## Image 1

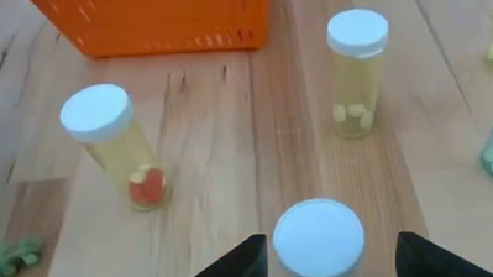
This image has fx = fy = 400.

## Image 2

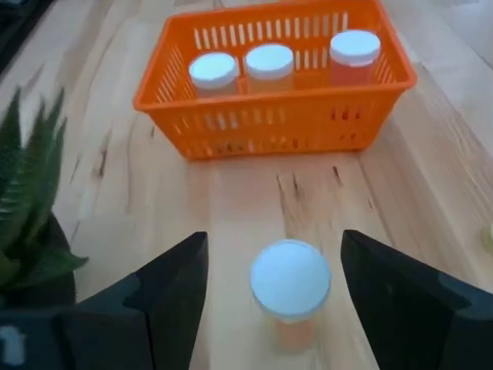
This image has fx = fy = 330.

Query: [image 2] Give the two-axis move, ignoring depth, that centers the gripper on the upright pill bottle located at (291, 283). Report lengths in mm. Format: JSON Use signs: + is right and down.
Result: {"right_mm": 4, "down_mm": 10}
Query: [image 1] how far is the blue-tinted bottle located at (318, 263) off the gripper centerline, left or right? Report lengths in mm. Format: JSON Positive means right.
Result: {"right_mm": -5}
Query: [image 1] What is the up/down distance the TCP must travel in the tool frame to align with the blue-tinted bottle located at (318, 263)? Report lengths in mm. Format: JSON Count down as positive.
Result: {"down_mm": 3}
